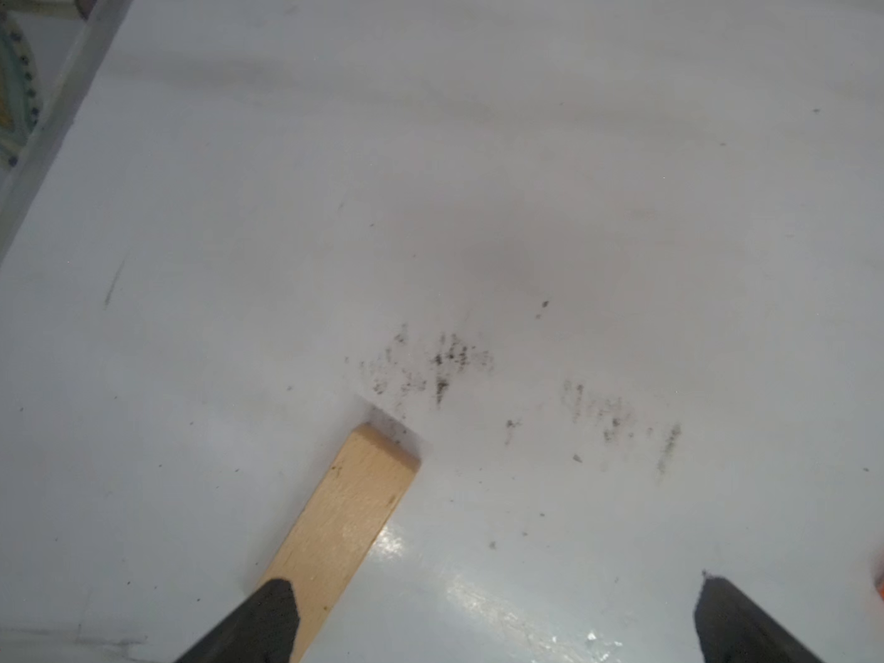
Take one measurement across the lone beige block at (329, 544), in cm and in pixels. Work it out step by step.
Actual size ≈ 2.9 cm
Edges: (295, 523), (361, 564)
Size in the image = sqrt((361 - 295)^2 + (564 - 523)^2) = 78 px
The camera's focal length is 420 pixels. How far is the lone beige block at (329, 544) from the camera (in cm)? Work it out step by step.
Distance from the camera = focal length * actual size / size in the image = 420 * 2.9 / 78 = 15.6 cm
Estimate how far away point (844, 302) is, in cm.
17.4
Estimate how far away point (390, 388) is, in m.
0.173
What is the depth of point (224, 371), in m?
0.172
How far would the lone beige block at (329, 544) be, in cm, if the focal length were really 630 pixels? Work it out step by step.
Distance from the camera = focal length * actual size / size in the image = 630 * 2.9 / 78 = 23.4 cm
